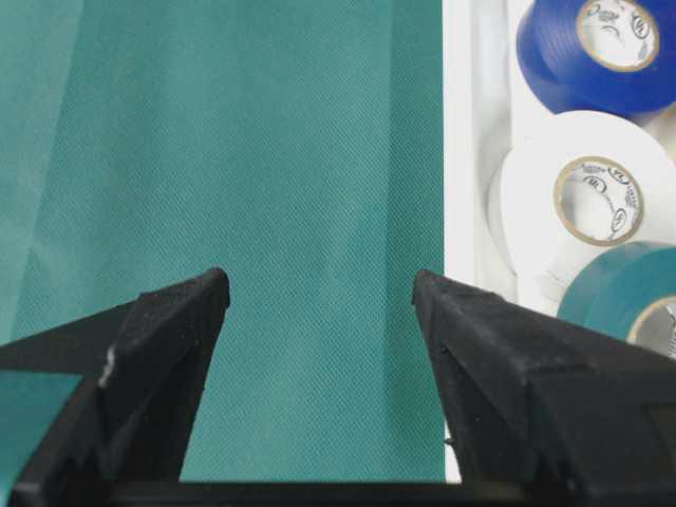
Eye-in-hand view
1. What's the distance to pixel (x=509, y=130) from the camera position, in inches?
Approximately 11.3in.
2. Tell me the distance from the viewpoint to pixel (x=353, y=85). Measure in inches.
Roughly 11.3in from the viewpoint.
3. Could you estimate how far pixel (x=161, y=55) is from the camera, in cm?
Roughly 27.8cm.
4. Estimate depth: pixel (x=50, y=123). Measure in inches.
It's about 10.4in away.
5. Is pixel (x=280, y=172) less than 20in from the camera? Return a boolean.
true
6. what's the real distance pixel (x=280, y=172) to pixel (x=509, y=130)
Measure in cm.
It's about 9.8cm.
